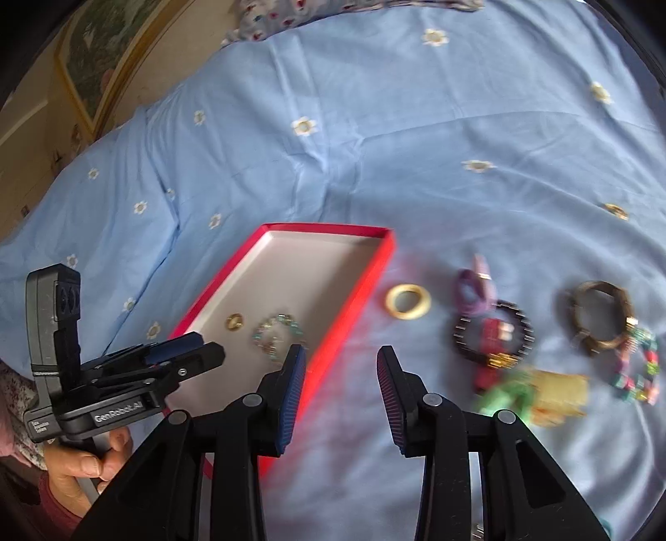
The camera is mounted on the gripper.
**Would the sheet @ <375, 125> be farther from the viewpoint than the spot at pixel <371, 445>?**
yes

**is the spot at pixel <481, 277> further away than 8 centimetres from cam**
yes

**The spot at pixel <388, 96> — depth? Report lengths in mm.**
366

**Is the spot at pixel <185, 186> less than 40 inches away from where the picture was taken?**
yes

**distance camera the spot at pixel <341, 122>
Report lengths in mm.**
411

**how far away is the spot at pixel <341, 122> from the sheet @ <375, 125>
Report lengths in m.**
0.07

